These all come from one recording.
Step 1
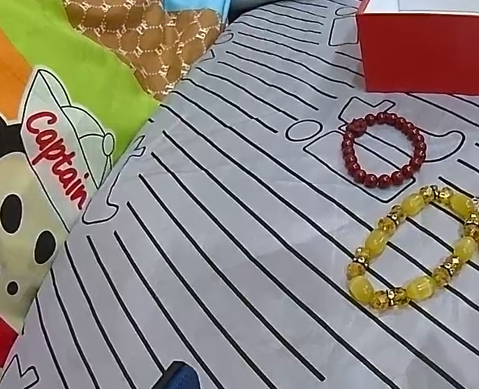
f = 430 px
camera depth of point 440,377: 152 mm
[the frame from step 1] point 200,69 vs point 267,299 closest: point 267,299
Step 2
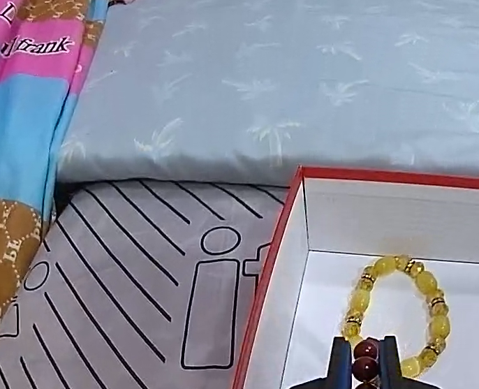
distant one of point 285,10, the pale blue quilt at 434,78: point 285,10
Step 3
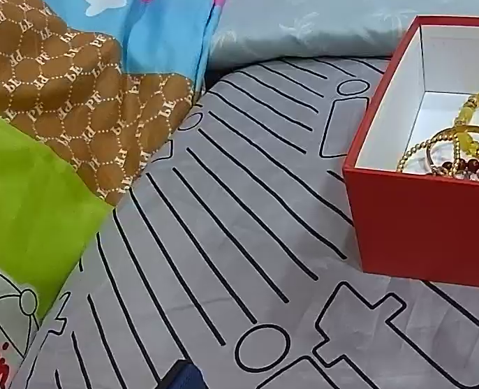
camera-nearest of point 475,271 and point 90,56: point 475,271
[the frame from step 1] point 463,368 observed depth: 150 mm
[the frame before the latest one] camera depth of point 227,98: 358 mm
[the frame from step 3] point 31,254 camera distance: 272 mm
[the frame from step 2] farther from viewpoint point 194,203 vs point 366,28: point 366,28
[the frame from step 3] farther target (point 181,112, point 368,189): point 181,112
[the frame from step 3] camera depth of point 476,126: 236 mm
